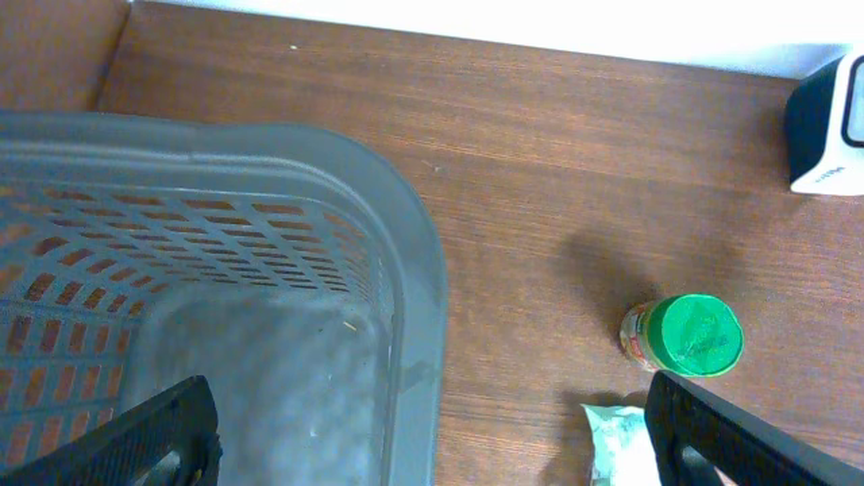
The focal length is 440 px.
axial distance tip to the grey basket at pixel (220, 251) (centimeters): 20.6
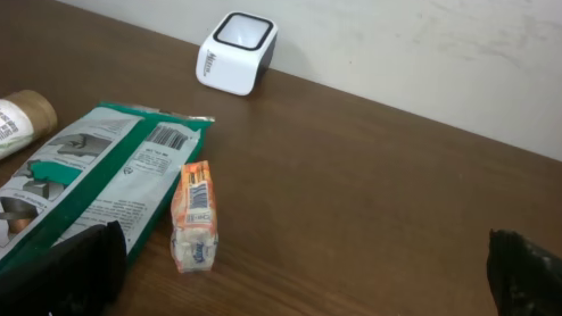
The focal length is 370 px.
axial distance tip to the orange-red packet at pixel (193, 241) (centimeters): 12.6
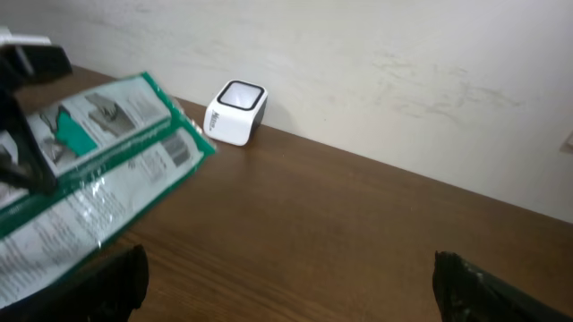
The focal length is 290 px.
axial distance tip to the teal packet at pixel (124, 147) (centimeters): 21.3
